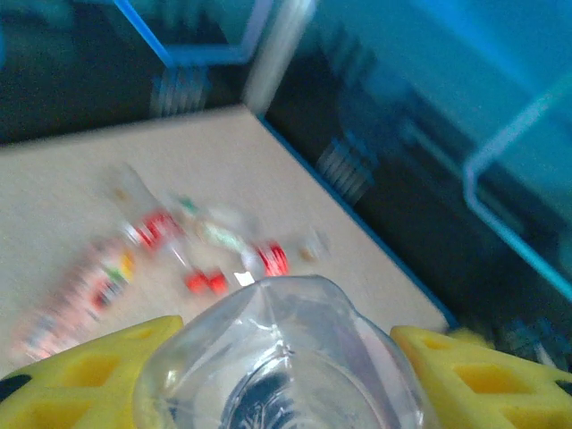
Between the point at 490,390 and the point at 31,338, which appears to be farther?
the point at 31,338

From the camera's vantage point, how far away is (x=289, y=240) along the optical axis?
0.693m

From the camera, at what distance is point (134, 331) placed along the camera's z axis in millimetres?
81

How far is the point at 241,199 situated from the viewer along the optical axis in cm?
70.7

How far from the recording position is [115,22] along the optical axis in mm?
539

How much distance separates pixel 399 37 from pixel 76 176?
0.631 meters

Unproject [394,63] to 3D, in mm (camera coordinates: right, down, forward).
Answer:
(212, -294, 674)

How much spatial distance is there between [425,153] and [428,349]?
26.93 inches

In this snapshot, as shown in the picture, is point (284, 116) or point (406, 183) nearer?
point (406, 183)

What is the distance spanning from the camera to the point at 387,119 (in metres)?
0.721

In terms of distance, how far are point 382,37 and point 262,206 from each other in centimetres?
40.6

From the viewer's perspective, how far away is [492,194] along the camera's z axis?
2.092 feet

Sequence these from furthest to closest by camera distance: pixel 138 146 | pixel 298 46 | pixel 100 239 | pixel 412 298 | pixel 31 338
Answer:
pixel 298 46, pixel 412 298, pixel 138 146, pixel 100 239, pixel 31 338

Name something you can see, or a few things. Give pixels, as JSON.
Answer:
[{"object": "clear plastic bottle", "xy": [284, 353]}]

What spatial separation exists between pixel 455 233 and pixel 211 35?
2.075ft

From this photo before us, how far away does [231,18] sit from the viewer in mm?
684

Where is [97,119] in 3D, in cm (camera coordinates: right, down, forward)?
(-35.4, -17.8, 64.9)

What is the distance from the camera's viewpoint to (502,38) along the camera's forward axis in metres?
0.551
